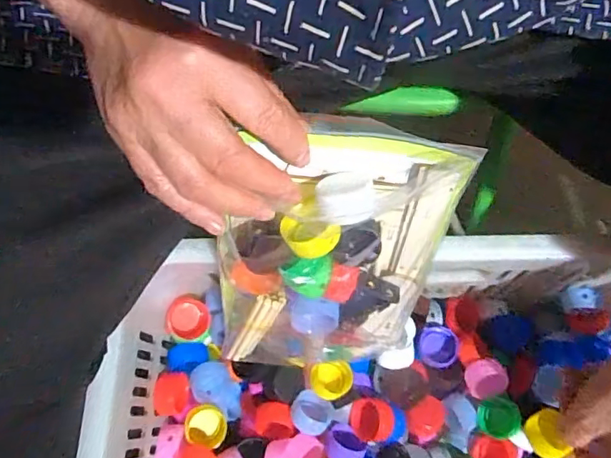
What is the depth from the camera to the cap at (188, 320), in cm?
44.9
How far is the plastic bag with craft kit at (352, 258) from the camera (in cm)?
35.2
